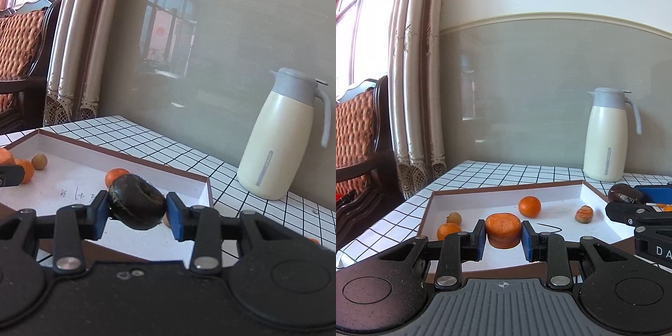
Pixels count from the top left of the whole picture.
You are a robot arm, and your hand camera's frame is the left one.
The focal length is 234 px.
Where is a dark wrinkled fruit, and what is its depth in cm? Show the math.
Location: (137, 201)
Edge pixels: (108, 188), (162, 217)
Size in the image = √((162 − 108)² + (217 − 188)²) = 61 px
Real size ≈ 3.6 cm
Distance = focal length × real size ÷ size in the image = 234 × 3.6 ÷ 61 = 13.8 cm
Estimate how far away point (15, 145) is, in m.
0.364
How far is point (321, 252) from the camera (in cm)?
5.0
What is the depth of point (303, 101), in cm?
37.3
